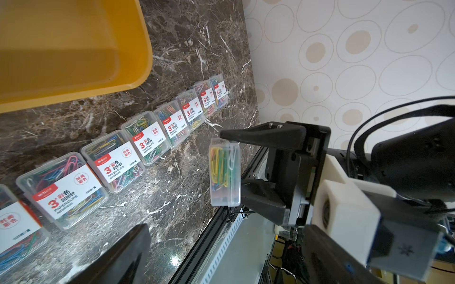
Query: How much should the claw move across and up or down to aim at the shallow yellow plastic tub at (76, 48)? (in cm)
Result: Left: 17.9cm / up: 9.6cm
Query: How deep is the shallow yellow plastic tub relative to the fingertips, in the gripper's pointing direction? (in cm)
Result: 15.6cm
